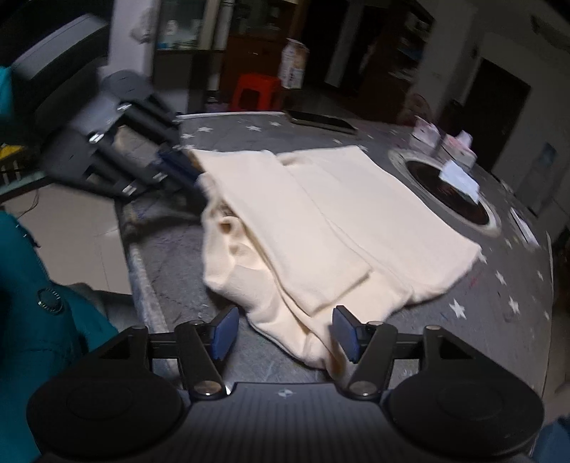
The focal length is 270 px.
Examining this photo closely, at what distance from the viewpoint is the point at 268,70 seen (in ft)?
6.408

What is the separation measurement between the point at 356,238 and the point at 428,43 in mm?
4610

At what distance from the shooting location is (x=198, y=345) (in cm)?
7.5

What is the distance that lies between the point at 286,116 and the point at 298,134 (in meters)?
0.106

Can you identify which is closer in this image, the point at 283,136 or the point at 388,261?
the point at 388,261

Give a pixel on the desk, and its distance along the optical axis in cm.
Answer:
[506,285], 29.7 cm

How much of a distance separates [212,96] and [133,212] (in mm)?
1885

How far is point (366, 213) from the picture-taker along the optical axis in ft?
1.012

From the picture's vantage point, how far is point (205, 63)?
1502 mm

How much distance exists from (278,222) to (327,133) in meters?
0.355

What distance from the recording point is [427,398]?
47mm

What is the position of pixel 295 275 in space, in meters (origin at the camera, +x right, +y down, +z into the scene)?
(0.008, 0.022, 0.200)

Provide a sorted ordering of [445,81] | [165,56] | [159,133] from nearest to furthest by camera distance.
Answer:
1. [159,133]
2. [165,56]
3. [445,81]

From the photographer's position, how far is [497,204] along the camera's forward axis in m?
0.566

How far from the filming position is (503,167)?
3.226 m

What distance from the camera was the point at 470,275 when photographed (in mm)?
288

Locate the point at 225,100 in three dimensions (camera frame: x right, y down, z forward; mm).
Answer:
(-468, -1152, 1834)

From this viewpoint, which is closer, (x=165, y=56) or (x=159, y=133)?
(x=159, y=133)
